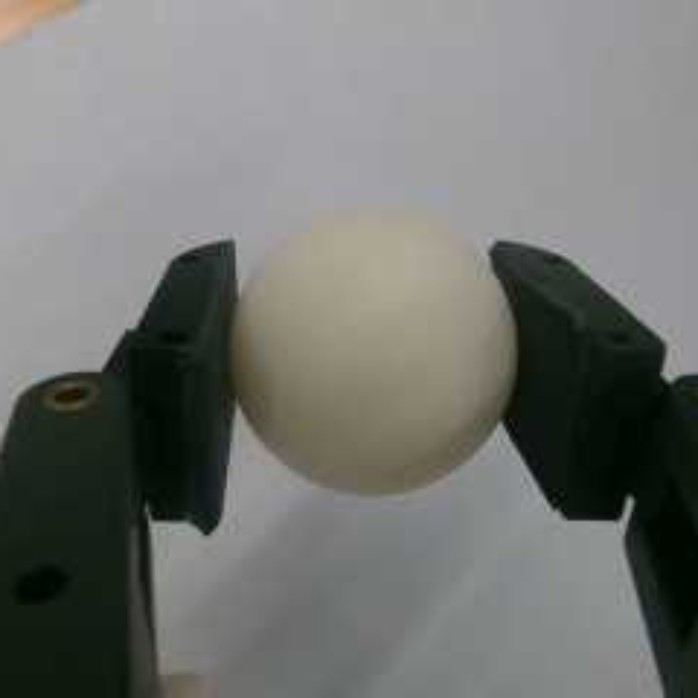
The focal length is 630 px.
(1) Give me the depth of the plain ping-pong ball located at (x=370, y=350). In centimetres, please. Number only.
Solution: 9.1
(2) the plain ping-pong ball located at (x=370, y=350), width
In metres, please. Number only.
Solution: 0.045
